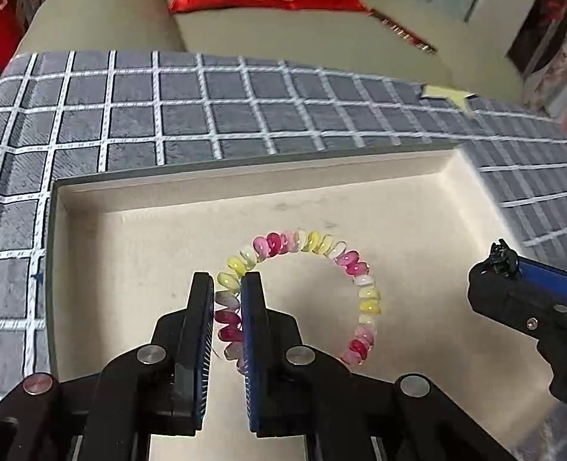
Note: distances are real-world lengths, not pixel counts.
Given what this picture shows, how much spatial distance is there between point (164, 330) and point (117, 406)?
0.105 ft

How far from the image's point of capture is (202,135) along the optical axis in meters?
0.25

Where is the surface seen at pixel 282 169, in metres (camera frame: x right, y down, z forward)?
(0.000, -0.037, 0.220)

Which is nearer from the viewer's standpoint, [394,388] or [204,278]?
[394,388]

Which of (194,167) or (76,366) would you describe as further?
(194,167)

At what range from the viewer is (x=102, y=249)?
0.605 feet

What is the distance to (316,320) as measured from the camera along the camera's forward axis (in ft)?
0.64

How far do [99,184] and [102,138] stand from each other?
73mm

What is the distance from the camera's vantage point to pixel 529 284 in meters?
0.13

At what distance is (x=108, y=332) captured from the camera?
16.3 cm

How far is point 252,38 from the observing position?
539 millimetres

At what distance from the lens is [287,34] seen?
0.56m

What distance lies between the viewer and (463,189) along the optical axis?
0.27 metres

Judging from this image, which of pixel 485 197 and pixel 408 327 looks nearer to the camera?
pixel 408 327

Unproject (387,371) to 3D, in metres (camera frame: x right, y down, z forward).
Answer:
(0.059, 0.079, 0.190)

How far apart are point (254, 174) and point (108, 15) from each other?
39.8 centimetres

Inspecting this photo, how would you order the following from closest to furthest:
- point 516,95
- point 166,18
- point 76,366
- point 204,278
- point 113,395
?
point 113,395 < point 204,278 < point 76,366 < point 166,18 < point 516,95

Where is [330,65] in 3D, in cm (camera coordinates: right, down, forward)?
(7.9, -25.1, 52.8)

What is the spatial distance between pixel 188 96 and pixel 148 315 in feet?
0.60

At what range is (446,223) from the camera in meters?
0.27

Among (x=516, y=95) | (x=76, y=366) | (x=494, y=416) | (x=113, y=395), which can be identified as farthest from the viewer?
(x=516, y=95)

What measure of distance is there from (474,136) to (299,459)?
34.9 centimetres

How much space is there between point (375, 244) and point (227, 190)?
101 millimetres
